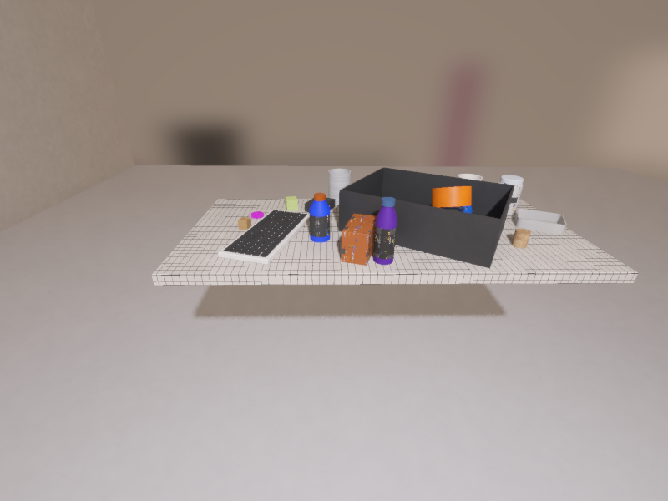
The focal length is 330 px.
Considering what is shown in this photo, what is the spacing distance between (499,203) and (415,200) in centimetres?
25.2

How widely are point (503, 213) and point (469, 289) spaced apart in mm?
1674

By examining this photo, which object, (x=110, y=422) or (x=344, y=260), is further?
(x=110, y=422)

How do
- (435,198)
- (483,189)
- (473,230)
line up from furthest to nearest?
(483,189) → (435,198) → (473,230)

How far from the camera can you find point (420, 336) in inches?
73.74

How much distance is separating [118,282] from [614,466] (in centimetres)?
282.4

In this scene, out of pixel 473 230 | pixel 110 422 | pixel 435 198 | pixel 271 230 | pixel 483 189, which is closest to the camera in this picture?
pixel 473 230

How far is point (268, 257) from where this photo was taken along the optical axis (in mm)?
777

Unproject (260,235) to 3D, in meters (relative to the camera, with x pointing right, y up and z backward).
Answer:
(-0.192, 0.041, -0.879)

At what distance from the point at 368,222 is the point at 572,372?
1.536 meters

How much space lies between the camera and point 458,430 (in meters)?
1.374

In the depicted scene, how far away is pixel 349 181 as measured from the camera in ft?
3.640

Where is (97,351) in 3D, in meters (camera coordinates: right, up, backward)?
(-1.232, -0.528, -1.743)

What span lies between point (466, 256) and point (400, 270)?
0.167 metres

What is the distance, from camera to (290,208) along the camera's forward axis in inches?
42.63

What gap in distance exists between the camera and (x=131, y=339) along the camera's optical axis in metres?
1.828

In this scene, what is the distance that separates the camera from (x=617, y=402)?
4.916 feet

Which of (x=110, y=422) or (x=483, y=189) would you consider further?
(x=110, y=422)

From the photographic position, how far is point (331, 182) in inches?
43.39

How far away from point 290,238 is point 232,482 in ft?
3.088

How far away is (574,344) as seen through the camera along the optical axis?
5.989ft

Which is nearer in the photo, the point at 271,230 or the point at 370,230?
the point at 370,230

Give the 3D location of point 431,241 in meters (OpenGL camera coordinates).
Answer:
(0.237, 0.021, -0.817)
